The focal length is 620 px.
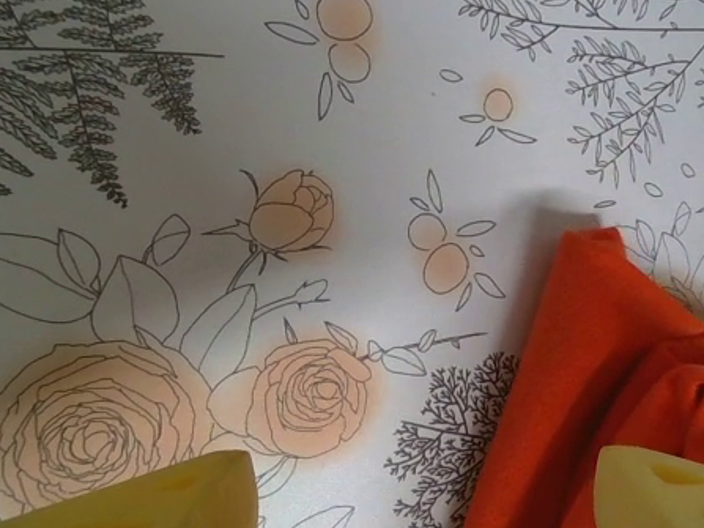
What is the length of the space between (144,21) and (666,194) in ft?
0.467

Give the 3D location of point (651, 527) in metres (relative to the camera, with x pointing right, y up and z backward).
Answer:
(0.037, -0.032, -0.072)

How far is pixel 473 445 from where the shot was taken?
15.0 cm

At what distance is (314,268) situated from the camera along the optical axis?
0.438 ft

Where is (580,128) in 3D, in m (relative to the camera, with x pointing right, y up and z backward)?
(0.061, 0.036, -0.157)

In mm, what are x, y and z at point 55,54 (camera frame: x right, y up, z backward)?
(-53, 38, -114)

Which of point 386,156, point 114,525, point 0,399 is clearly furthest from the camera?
point 386,156

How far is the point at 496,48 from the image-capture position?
0.146 metres

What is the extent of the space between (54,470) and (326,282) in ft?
0.202

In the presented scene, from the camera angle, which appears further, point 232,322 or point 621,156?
point 621,156

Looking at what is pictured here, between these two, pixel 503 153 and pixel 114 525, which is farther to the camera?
pixel 503 153

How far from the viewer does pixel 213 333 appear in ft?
0.416

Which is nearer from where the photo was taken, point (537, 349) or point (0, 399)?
point (0, 399)

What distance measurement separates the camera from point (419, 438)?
0.145 meters

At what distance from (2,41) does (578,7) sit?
0.428 ft

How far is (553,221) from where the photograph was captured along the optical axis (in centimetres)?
15.5

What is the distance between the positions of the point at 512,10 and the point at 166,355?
11.3cm

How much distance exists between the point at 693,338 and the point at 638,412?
0.88 inches

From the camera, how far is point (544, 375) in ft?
0.458

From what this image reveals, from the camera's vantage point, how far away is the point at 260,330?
0.130 meters

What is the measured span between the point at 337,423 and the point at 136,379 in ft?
0.141

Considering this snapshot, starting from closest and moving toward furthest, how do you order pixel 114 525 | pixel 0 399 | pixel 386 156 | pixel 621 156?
pixel 114 525
pixel 0 399
pixel 386 156
pixel 621 156

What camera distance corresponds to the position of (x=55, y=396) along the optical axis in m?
0.117
